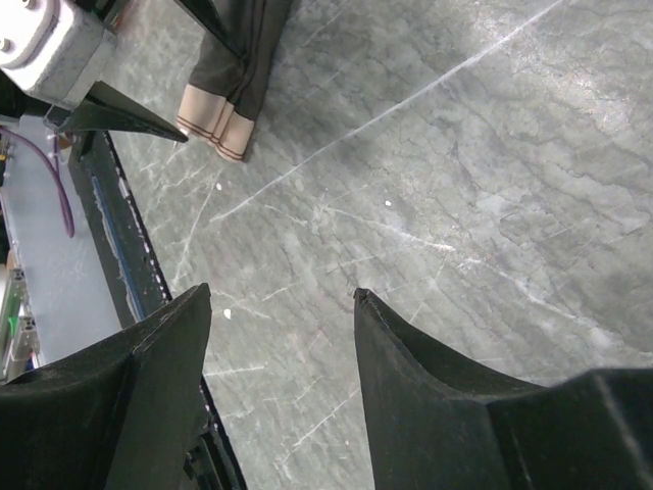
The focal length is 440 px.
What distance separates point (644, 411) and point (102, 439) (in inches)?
2.73

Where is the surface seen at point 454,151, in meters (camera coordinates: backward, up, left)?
(-0.225, 0.047, -0.063)

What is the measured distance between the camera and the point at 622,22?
0.578ft

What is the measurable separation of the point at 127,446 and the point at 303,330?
0.757 feet

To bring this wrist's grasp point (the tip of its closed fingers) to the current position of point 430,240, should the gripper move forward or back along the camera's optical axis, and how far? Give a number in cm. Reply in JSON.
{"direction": "forward", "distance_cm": 8.8}

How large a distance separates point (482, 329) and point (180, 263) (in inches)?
11.64

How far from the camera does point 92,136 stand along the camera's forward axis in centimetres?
56.6

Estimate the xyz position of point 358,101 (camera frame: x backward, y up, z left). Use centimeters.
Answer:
(-26.5, 8.5, -1.9)

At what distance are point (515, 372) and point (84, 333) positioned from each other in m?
0.603

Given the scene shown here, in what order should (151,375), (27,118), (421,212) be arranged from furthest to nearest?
(27,118), (421,212), (151,375)

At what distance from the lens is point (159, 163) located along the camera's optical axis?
442 millimetres

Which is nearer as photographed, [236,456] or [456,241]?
[456,241]

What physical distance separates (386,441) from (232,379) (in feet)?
0.979

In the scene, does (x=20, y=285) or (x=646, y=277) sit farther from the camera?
(x=20, y=285)

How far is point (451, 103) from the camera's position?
8.86 inches

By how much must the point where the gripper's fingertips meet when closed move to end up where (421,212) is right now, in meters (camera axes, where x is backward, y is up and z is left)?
(-0.091, 0.035, -0.066)

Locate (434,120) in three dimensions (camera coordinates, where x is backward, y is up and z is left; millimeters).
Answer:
(-232, 64, -55)

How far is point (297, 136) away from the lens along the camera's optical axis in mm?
301

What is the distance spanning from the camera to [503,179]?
209mm

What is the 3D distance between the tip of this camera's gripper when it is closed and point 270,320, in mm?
186

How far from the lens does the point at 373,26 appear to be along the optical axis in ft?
0.836

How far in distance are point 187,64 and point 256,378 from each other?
0.285 metres

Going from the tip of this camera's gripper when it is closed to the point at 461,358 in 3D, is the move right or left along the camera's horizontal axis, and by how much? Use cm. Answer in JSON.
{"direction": "right", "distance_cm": 4.3}

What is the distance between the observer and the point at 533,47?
198mm

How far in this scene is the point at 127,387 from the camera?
76mm

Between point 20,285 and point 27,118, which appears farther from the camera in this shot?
point 20,285

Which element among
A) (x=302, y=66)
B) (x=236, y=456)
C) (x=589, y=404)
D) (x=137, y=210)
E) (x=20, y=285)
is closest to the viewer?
(x=589, y=404)
